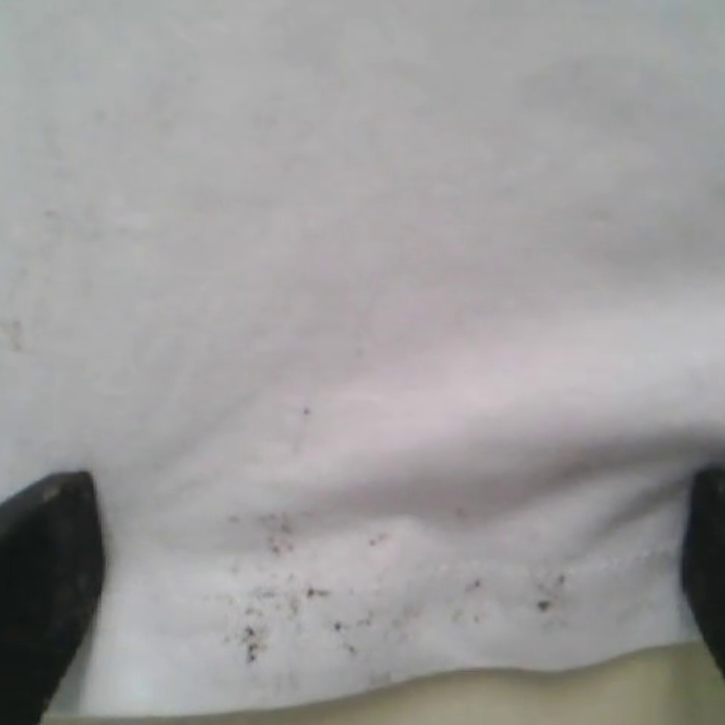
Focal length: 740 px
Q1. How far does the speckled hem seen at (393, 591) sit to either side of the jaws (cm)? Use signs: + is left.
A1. 0.1

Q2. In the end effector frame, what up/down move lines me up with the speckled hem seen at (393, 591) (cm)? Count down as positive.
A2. 0.9

